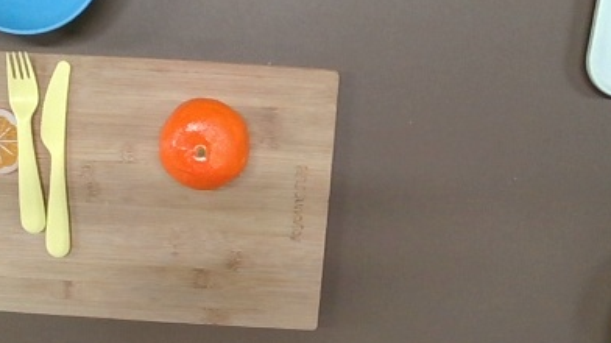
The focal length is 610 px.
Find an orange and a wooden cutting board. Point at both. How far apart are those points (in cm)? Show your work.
Orange: at (204, 145), depth ≈ 46.8 cm
Wooden cutting board: at (162, 251), depth ≈ 54.9 cm
Difference in the image plane ≈ 10.2 cm
Depth difference = 54.9 − 46.8 = 8.1 cm
Total distance = √(difference in the image plane² + depth difference²) = √(10.2² + 8.1²) = 13.0 cm
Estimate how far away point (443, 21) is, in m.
0.520
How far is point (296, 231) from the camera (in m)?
0.543
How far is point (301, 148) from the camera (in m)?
0.529
